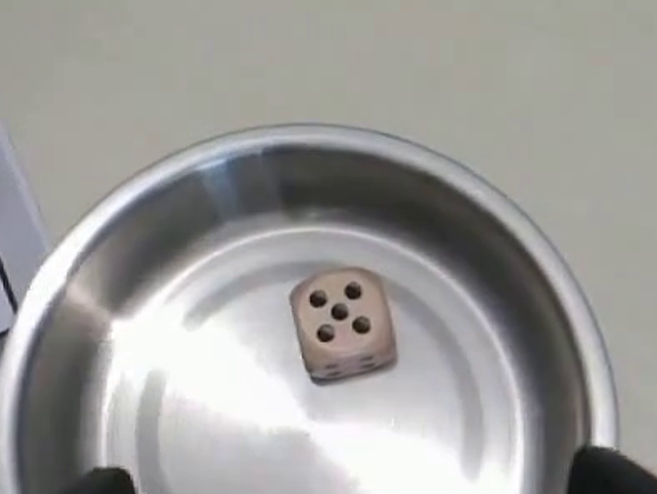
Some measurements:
- I'd like to know the width of the die.
- 1.1 in
- What distance is the die from the camera at?
- 10.2 in
